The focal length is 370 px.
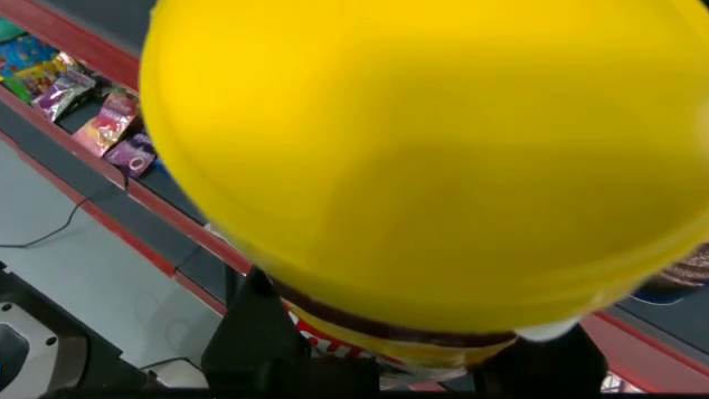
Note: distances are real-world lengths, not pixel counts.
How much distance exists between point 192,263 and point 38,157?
30.43 inches

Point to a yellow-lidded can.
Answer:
[432, 155]

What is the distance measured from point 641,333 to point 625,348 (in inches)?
0.61

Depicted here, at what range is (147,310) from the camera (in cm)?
113.3

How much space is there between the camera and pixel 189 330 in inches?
43.46

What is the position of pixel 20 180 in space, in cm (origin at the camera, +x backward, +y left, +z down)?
(-134.4, 122.9, -7.1)

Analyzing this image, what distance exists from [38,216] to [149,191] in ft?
2.73

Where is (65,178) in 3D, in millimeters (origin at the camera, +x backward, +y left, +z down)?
(-1281, 1015, -75)

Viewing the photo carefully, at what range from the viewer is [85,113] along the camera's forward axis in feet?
3.03

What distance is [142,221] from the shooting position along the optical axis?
119.3 cm

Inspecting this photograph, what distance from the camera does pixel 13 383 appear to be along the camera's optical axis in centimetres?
31.4

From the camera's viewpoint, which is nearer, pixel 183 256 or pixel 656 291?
pixel 656 291

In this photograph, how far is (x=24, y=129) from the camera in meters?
1.39

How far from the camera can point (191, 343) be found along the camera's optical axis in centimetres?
108.7

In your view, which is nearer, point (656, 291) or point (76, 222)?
point (656, 291)

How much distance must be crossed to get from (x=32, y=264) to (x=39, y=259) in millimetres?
21

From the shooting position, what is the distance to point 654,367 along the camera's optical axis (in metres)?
0.23

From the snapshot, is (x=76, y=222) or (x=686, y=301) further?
(x=76, y=222)
